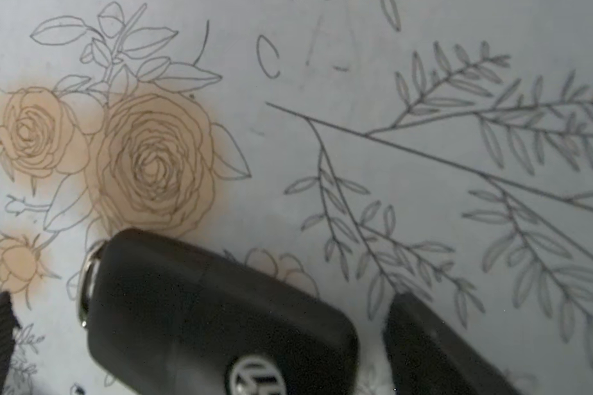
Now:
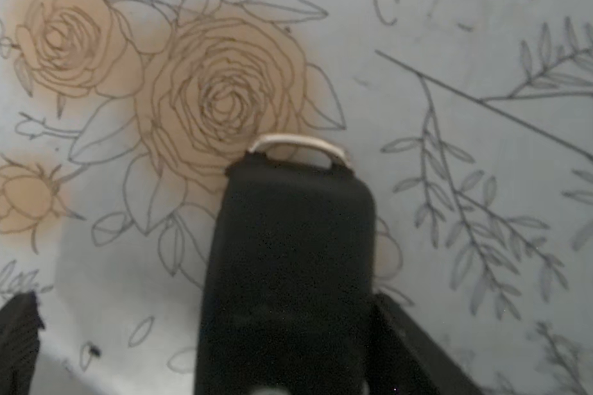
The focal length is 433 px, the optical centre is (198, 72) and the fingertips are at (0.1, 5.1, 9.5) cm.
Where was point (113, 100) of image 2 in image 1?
[69, 176]
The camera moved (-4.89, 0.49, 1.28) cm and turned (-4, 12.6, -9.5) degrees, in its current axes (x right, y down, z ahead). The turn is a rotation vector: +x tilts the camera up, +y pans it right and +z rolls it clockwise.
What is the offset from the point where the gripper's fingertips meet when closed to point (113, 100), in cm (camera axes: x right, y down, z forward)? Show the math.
Same point in image 1: (69, 176)
Lens distortion: small
With the camera's turn undone = (69, 176) rotated by (4, -12.6, 9.5) degrees = (-56, 120)
Shift in x = -56 − 113 = -169 px
Pixels from centre = -56 − 198 = -254 px
Depth = (focal length × move right − pixels from centre × move ahead) ÷ shift = (433 × (-4.89) − (-254) × 1.28) ÷ (-169) = (-2117.37 − (-325.12)) ÷ (-169) = -1792.25 ÷ (-169) = 10.6 cm
Right of the camera = (x − centre x) × depth ÷ focal length = (113 − 198) × 10.6 ÷ 433 = -2.1 cm
Down from the camera = (y − centre y) × depth ÷ focal length = (100 − 72) × 10.6 ÷ 433 = 0.7 cm
From the fingertips = (right, down, depth) − fingertips = (-2.1, 0.7, 10.6) − (0.1, 5.1, 9.5) = (-2.2, -4.4, 1.1) cm
Would closing now pinch that exact spot? no
